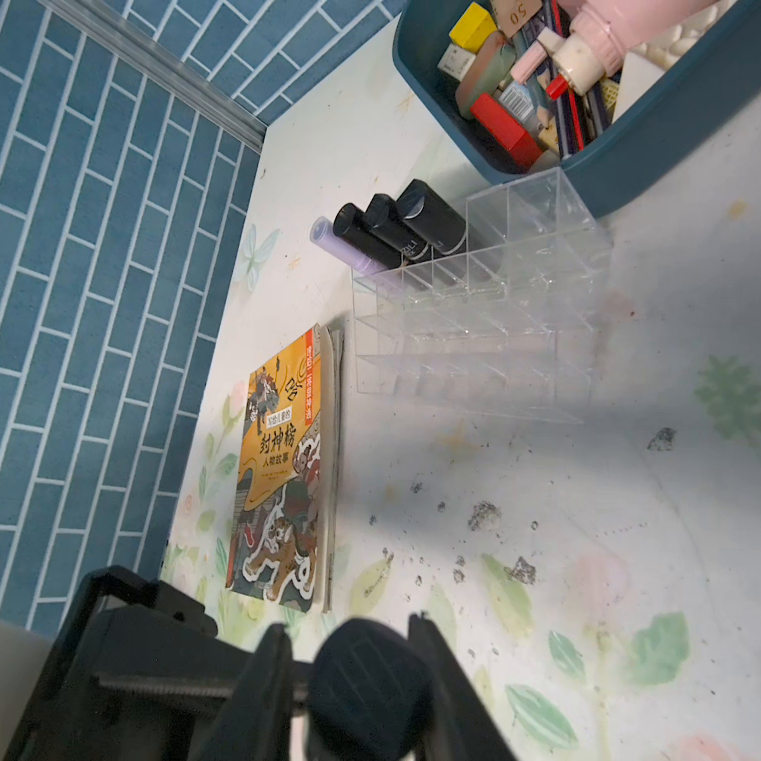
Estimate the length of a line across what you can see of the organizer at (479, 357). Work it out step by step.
Real size ≈ 13.2 cm
Edges: (381, 272), (599, 300)
Size in pixels = √((599 − 381)² + (300 − 272)²) = 220 px
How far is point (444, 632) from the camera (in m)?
0.27
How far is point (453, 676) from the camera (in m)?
0.07
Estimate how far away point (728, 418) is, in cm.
18.8
